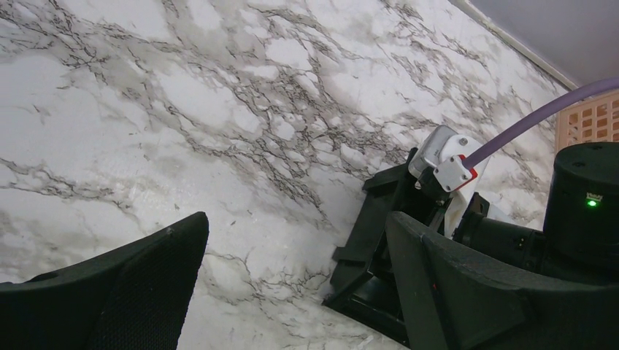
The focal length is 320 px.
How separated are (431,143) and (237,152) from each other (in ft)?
0.639

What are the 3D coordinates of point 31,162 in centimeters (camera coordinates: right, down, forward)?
(-23.4, -1.4, 26.0)

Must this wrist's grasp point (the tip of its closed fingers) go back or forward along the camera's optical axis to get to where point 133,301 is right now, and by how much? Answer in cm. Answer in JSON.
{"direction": "back", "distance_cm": 6.4}

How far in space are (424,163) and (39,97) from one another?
1.067 ft

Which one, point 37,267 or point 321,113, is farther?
point 321,113

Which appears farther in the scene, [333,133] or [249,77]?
[333,133]

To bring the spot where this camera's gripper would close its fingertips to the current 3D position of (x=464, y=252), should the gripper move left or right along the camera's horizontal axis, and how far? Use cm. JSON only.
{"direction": "right", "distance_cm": 5.2}

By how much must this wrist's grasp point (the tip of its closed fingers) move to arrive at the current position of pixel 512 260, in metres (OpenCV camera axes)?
(0.155, 0.042, 0.083)

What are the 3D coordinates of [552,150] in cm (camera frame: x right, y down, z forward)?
(43.4, -5.1, 56.5)

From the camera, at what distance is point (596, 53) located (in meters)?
0.579

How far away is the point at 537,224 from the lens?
1.673 feet

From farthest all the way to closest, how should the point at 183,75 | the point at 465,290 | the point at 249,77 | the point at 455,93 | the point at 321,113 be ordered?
1. the point at 455,93
2. the point at 321,113
3. the point at 249,77
4. the point at 183,75
5. the point at 465,290

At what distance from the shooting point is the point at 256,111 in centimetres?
34.9

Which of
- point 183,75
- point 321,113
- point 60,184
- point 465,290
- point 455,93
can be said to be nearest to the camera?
point 465,290

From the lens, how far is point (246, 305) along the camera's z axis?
30.8 centimetres

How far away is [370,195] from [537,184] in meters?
0.347

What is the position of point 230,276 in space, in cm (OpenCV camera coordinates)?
(-8.0, 9.5, 30.7)

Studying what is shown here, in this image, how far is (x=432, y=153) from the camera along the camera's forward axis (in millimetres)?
225

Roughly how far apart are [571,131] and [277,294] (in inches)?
23.29

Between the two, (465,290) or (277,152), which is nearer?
(465,290)

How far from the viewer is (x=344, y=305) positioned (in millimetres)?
307

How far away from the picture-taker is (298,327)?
0.325 m

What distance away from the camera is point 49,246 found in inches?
10.03

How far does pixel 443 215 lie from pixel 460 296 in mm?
184

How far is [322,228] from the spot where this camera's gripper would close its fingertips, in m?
0.211

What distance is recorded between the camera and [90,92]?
28.7 cm

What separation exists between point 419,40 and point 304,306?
1.344ft
